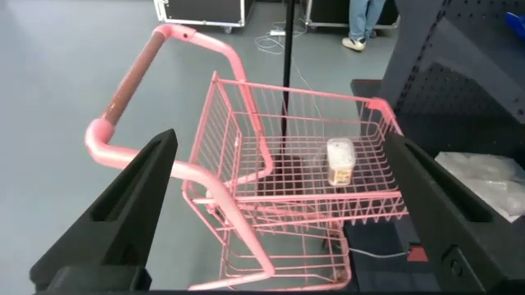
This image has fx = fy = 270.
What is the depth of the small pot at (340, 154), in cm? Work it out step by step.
Physical span ≈ 11.9 cm
Edge pixels: (340, 137), (342, 186)
Apparent span = √((342 − 340)² + (186 − 137)²) = 49 px
Distance from the camera = focal length × physical span ÷ apparent span = 270 × 11.9 ÷ 49 = 65.6 cm
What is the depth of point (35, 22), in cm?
253.3
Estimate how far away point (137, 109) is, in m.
1.804
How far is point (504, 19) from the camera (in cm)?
55.7
